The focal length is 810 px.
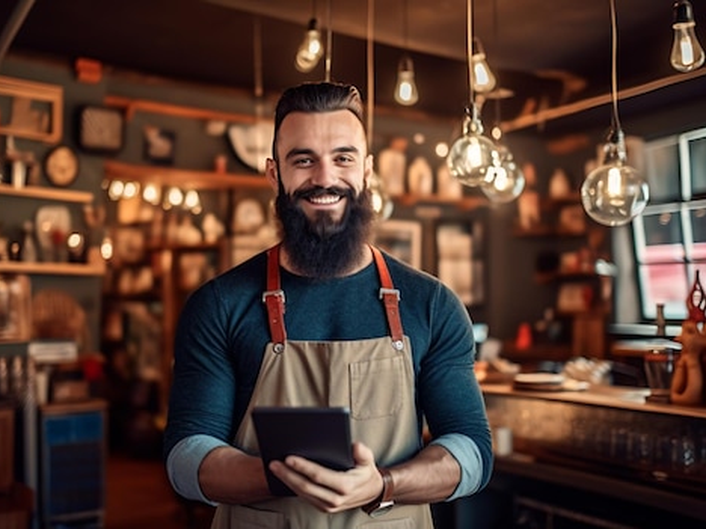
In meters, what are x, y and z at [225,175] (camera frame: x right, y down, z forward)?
(-0.99, -0.69, 6.23)

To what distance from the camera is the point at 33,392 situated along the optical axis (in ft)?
15.8

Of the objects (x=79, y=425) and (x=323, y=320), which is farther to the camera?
(x=79, y=425)

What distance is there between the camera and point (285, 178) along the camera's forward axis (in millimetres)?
1770

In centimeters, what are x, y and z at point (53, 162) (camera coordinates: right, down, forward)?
(-201, -69, 532)

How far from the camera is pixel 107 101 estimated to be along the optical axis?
563 centimetres

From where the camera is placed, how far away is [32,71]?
5.29 meters

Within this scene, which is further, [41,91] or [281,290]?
[41,91]

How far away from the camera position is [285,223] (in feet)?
5.86

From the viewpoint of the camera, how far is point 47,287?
5.29 m

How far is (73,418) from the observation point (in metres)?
4.90

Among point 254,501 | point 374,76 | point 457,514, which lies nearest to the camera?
point 254,501

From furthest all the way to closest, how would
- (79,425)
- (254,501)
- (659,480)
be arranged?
(79,425) → (659,480) → (254,501)

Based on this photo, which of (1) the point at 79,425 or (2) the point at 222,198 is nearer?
(1) the point at 79,425

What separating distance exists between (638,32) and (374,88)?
2.03 metres

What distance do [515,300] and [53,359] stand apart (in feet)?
14.9

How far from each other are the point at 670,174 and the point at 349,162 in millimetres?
6205

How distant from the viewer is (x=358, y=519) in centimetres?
167

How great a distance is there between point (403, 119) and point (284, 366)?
598 cm

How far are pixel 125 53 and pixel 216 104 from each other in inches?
39.5

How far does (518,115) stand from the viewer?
267 inches

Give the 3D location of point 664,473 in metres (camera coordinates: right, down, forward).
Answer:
(1.22, 0.82, 3.24)

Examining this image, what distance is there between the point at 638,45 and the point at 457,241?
277 cm
